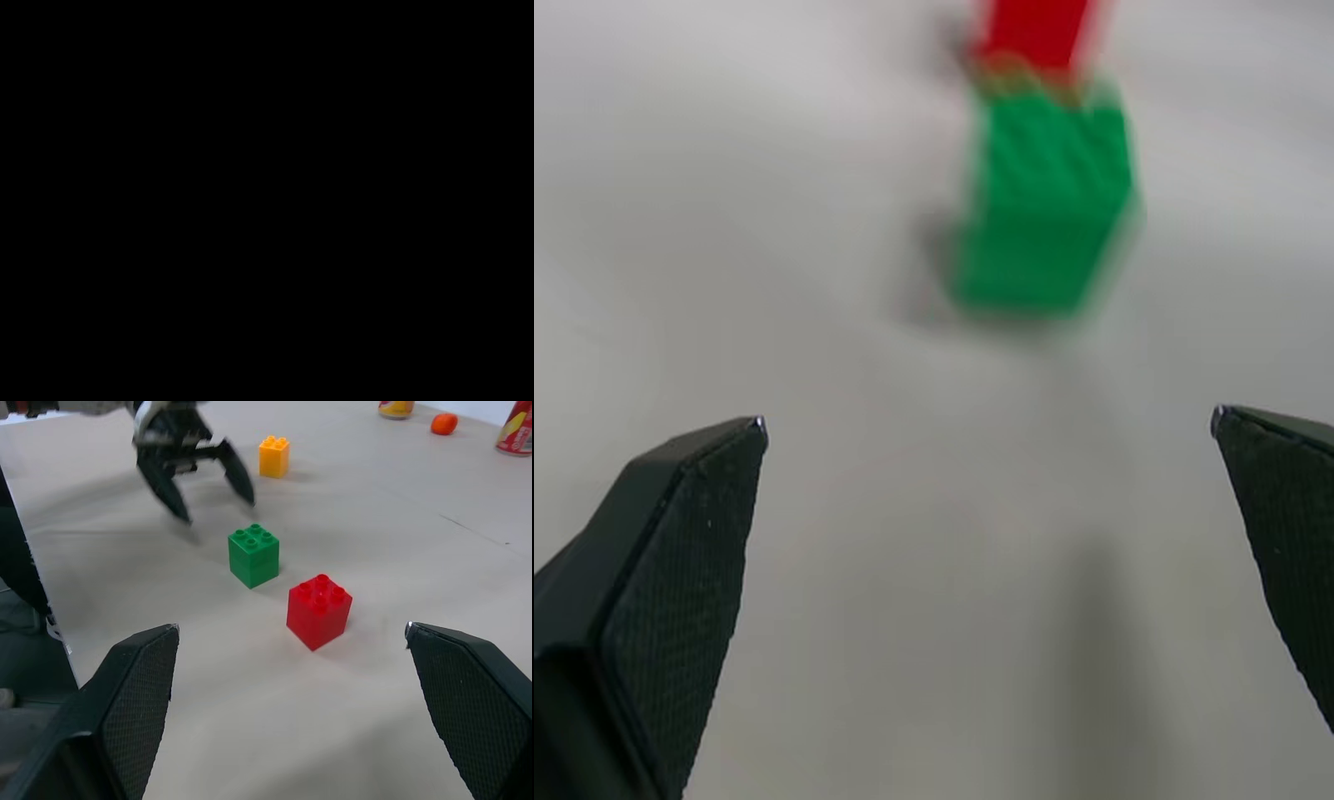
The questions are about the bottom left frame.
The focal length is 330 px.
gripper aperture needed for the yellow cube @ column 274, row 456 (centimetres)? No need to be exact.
4 centimetres.
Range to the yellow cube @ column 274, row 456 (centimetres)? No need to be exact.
40 centimetres.
